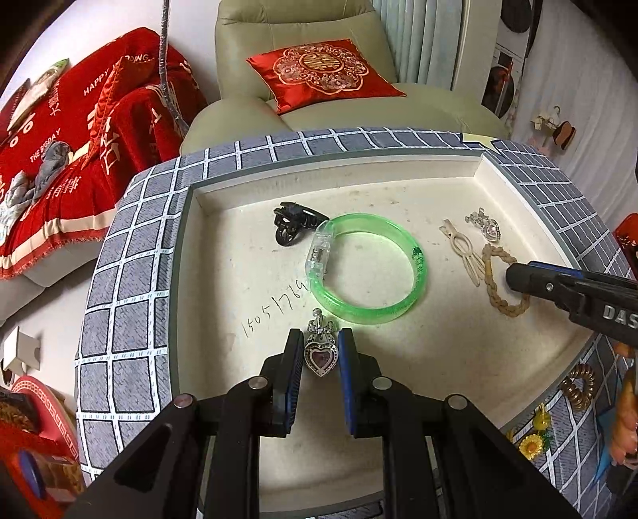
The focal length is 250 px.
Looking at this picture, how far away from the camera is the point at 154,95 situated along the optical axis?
16.52 inches

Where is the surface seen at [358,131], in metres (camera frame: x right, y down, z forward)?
(0.046, -0.179, 0.274)

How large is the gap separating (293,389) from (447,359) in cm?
9.3

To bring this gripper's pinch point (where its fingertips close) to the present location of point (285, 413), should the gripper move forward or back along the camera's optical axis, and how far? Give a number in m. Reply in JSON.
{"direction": "back", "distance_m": 0.064}

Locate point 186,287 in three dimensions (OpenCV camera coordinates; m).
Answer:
(-0.079, 0.008, 0.129)

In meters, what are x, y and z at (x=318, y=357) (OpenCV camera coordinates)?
(-0.002, 0.044, 0.124)

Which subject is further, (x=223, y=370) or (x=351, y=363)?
(x=223, y=370)

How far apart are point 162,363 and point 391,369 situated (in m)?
0.137

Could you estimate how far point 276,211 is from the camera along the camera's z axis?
6.47 inches

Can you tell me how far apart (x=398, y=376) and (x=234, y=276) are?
0.117 m

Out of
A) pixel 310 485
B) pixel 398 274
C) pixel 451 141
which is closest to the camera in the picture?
pixel 310 485

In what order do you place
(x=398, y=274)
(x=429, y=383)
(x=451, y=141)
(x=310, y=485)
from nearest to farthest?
(x=310, y=485) < (x=429, y=383) < (x=398, y=274) < (x=451, y=141)

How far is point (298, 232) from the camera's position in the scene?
0.566 feet

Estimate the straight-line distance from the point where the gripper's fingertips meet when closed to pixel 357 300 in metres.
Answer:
0.032

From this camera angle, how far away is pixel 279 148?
254mm

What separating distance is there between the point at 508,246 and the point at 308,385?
19.7 centimetres

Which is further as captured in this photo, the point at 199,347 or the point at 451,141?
the point at 451,141

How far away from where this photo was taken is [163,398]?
0.367 ft

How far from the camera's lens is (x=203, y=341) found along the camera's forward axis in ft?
0.416

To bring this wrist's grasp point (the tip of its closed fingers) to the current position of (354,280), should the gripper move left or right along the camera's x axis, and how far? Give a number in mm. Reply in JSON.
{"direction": "right", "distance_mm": 21}

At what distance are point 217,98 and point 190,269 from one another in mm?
1431

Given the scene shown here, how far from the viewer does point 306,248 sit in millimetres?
165

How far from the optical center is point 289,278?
6.03 inches

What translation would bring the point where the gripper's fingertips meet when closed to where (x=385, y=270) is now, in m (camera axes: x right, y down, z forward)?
(0.042, -0.036, 0.025)

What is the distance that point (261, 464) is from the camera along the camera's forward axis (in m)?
0.094

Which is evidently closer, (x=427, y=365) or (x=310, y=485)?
(x=310, y=485)

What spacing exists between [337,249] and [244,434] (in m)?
0.130
